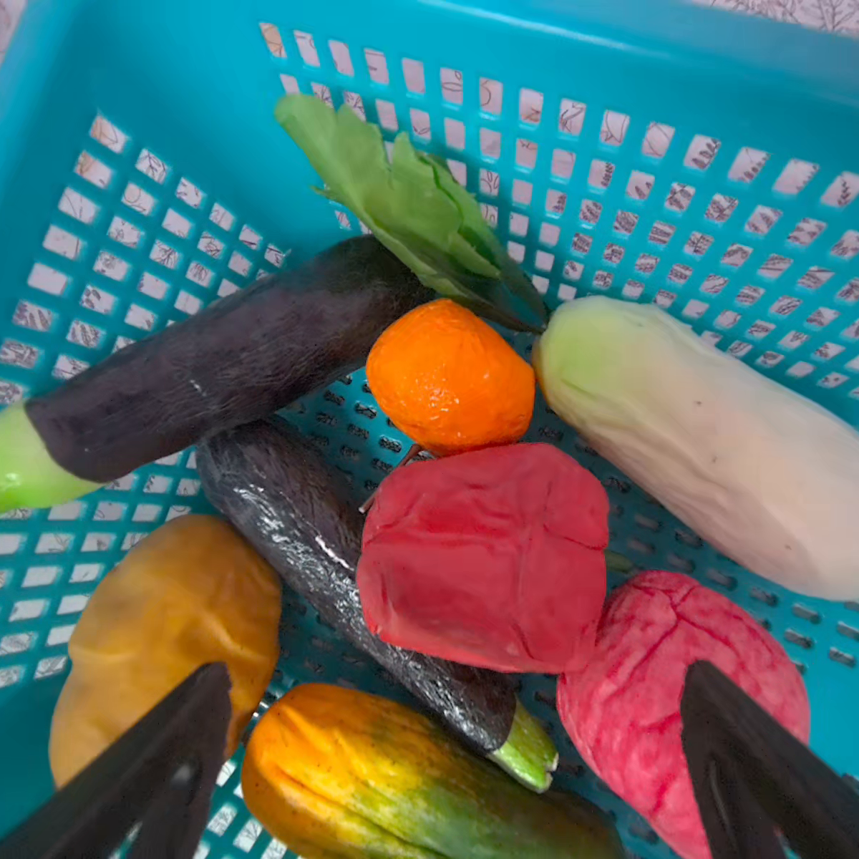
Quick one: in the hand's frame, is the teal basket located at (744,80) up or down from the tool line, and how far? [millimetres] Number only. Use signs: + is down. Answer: -101
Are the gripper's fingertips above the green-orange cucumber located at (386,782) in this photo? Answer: yes
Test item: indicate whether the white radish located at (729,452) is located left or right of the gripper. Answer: right
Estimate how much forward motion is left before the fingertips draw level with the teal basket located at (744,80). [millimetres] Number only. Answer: 56
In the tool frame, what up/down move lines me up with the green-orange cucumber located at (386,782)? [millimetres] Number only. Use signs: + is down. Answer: 73
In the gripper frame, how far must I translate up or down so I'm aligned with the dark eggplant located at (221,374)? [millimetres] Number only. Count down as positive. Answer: -31
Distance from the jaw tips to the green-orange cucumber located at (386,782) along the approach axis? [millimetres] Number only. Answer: 24
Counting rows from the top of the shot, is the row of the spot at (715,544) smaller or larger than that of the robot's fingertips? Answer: smaller
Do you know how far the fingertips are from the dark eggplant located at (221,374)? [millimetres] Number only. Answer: 111
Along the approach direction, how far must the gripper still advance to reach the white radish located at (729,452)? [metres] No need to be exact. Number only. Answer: 0.06
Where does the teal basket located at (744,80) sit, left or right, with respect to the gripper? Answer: right
